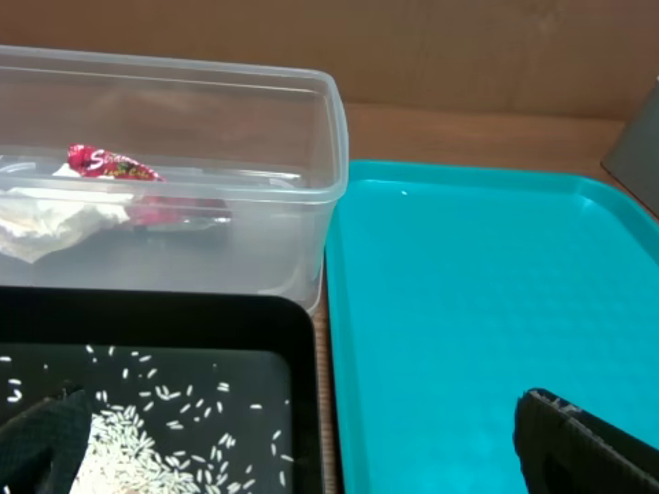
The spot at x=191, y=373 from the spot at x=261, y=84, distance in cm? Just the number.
23.6
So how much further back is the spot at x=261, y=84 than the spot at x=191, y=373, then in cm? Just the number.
10.9
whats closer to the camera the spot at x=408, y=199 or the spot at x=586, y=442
spot at x=586, y=442
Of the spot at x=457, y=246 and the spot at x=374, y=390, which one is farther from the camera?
spot at x=457, y=246
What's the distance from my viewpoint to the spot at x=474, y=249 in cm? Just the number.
37.9
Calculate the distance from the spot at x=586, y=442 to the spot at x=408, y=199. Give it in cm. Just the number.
36.0
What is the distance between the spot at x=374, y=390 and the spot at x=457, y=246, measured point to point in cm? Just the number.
16.5
